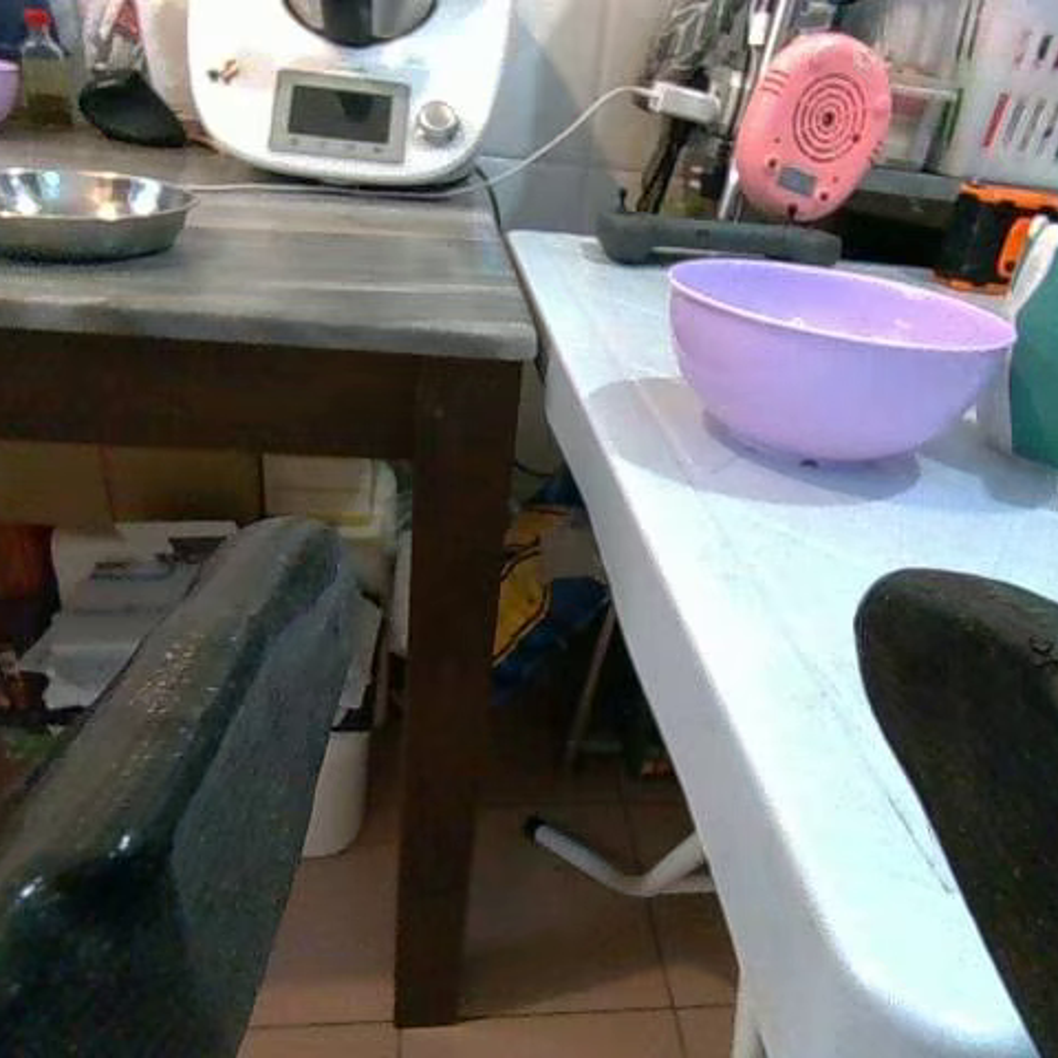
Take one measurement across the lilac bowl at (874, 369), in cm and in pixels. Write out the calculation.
Physical size ~ 12.0 cm
Edge pixels: (675, 346), (986, 382)
Size in the image = sqrt((986 - 675)**2 + (382 - 346)**2) = 313 px
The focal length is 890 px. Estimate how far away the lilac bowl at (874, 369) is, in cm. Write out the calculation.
Distance from the camera = focal length * physical size / size in the image = 890 * 12.0 / 313 = 34.1 cm
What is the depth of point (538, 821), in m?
1.095
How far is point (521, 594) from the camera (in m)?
0.920
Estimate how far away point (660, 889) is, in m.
0.865
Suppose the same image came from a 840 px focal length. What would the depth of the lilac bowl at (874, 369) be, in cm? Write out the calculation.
Distance from the camera = focal length * physical size / size in the image = 840 * 12.0 / 313 = 32.2 cm
